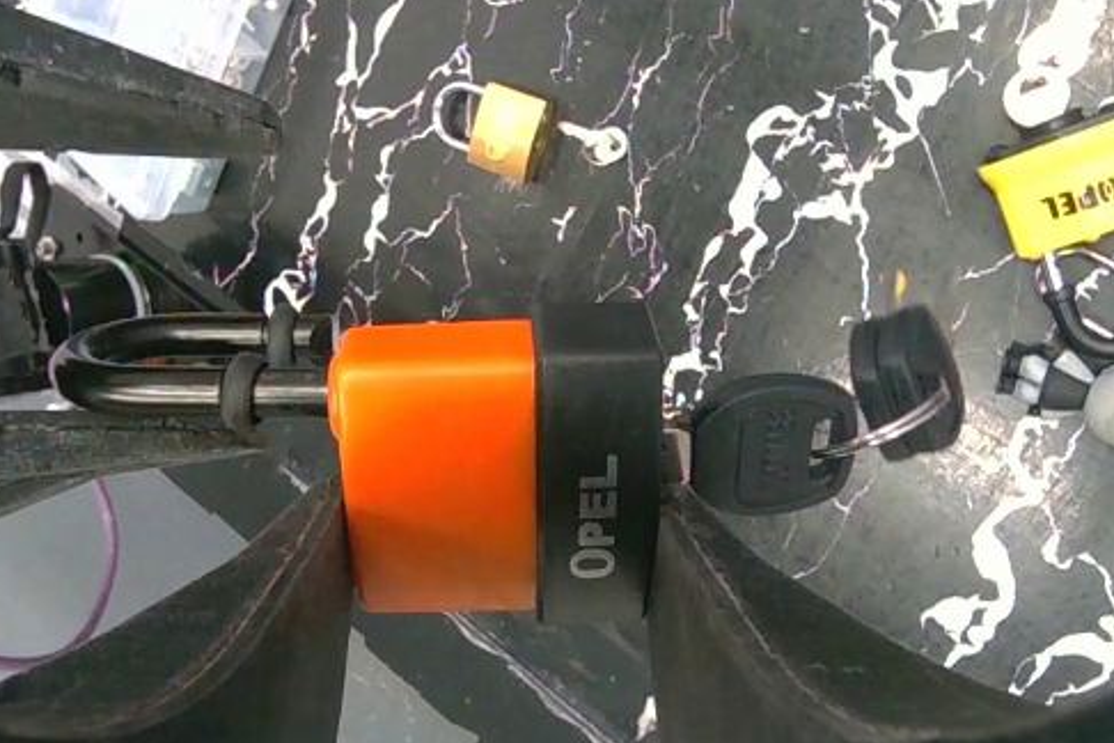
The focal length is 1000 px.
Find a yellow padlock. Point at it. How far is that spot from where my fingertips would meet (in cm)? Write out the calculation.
Where the fingertips would meet: pixel (502, 495), depth ~ 14.9 cm
Yellow padlock: pixel (1076, 184), depth ~ 31.0 cm
Forward = object depth - fingertip depth = 31.0 - 14.9 = 16.1 cm
Right of the fingertips ~ 17.8 cm
Down from the fingertips ~ -7.7 cm
Straight-line distance = sqrt(forward**2 + right**2 + down**2) = sqrt(16.1**2 + 17.8**2 + (-7.7)**2) = 25.2 cm
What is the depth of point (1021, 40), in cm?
33.5
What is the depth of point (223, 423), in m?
0.140
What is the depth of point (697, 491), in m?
0.141
